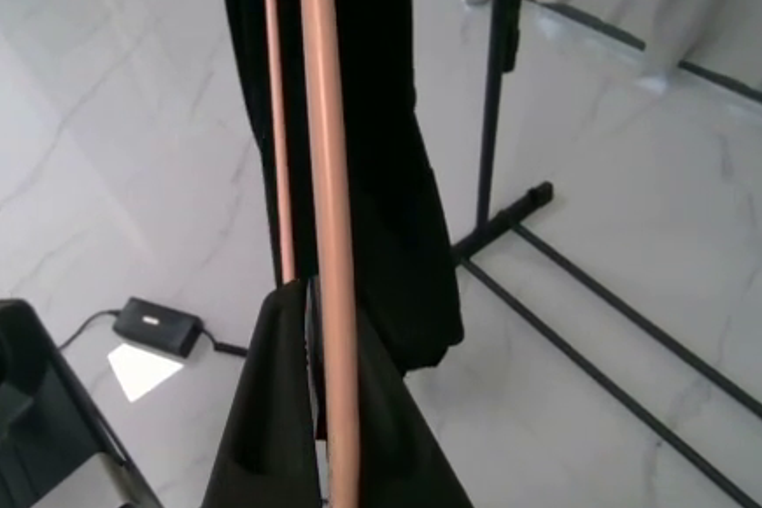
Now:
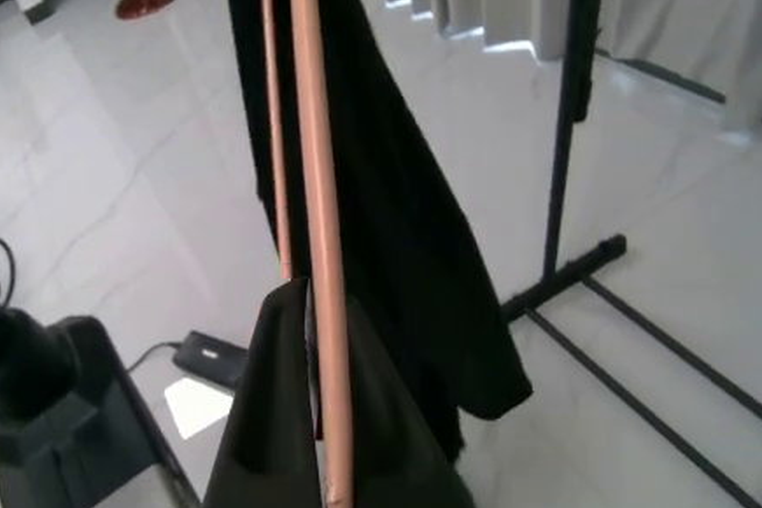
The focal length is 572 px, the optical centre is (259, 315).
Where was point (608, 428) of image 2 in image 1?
[539, 369]
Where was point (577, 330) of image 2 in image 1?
[508, 277]
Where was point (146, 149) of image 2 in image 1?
[69, 106]
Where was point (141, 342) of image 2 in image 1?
[79, 313]
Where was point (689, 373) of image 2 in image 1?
[611, 313]
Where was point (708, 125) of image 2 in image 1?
[628, 70]
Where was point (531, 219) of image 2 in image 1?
[464, 169]
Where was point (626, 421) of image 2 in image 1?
[555, 362]
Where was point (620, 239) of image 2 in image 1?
[547, 186]
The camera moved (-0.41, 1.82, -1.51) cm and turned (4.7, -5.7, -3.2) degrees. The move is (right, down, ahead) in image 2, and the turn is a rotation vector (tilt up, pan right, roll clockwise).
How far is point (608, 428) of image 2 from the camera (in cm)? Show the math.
Match in image 1: (539, 369)
Lens distortion: small
Without the rotation = (539, 369) rotated by (-4.7, 5.7, 3.2) degrees = (612, 440)
Parallax in y = 440 - 428 = 12 px
Pixels from centre = 440 - 315 = 125 px
Depth = (focal length * move down - pixels from centre * move ahead) / parallax = (572 * 1.82 - 125 * (-1.51)) / 12 = (1041.04 - (-188.75)) / 12 = 1229.79 / 12 = 102.5 cm
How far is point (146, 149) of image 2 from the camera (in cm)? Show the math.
Match in image 1: (69, 106)
Lens distortion: small
Without the rotation = (69, 106) rotated by (-4.7, 5.7, 3.2) degrees = (144, 154)
Parallax in y = 154 - 149 = 5 px, too small to triangulate
Estimated depth: about 208.3 cm
